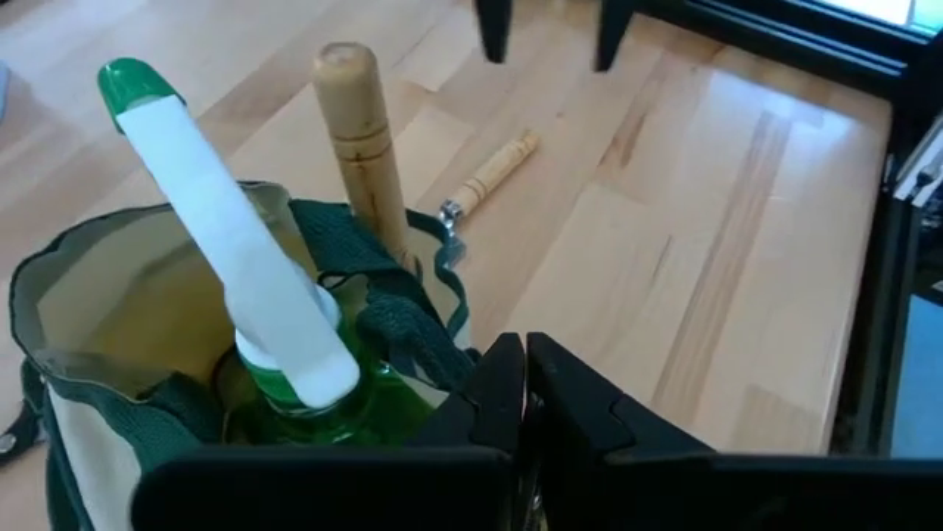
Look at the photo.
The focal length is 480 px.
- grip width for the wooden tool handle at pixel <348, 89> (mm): 15
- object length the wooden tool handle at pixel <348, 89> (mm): 57
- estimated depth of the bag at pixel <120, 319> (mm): 145
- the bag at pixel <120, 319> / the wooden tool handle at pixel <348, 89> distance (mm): 103
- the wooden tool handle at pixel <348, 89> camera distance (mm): 114
